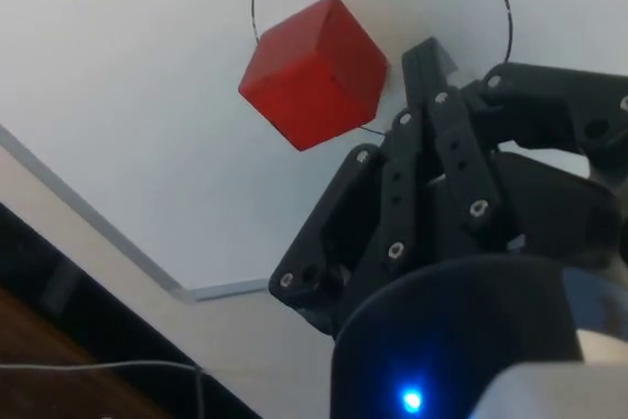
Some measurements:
Prompt: Does the red cube seen at (316, 71) fit in 0.05 meters of space side to side?
1: Yes
2: No
Response: 2

Prompt: What's the depth to the red cube seen at (316, 71)?
1: 0.560 meters
2: 0.304 meters
Response: 2

